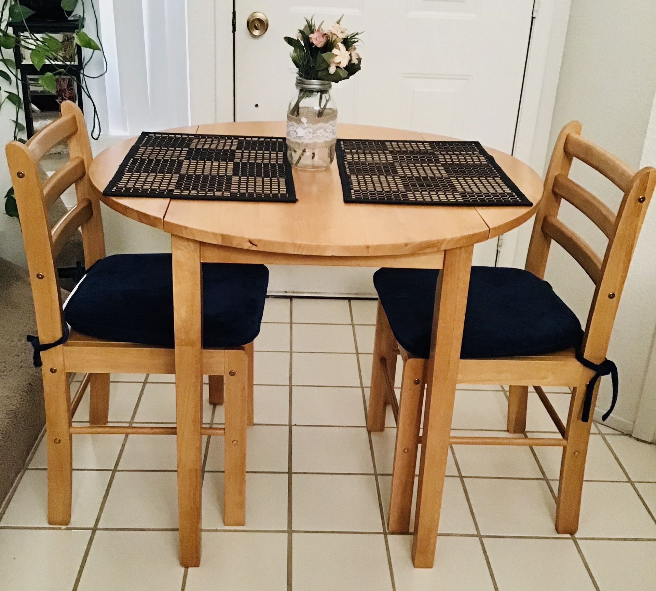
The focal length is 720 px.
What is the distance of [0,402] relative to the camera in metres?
1.93

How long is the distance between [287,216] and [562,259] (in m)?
1.42

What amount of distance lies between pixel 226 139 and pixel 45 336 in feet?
2.26

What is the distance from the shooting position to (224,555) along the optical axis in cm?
166

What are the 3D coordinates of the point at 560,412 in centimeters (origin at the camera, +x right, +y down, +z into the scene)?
(74, 37, 227)

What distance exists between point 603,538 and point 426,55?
1.68m

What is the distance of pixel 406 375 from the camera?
1557mm

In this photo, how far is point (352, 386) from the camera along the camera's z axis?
2330 mm

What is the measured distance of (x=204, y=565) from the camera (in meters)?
1.63

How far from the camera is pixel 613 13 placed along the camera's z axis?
2.22m

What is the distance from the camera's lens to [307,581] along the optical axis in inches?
62.8

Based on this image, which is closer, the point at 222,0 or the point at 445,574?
the point at 445,574

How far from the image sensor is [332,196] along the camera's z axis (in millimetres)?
1536

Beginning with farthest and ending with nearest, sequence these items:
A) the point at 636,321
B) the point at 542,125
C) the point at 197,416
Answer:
the point at 542,125
the point at 636,321
the point at 197,416

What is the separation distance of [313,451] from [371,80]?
134cm

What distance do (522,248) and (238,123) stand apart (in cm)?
133

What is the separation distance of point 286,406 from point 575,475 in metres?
0.89

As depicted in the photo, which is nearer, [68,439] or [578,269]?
[68,439]

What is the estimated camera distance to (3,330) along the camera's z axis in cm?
223

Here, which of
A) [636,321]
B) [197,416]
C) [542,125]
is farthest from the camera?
[542,125]

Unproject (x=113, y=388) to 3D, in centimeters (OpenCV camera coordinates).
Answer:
(-68, 29, 226)

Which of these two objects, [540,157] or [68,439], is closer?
[68,439]

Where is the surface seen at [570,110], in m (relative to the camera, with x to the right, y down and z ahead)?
(0.84, -0.64, 2.49)
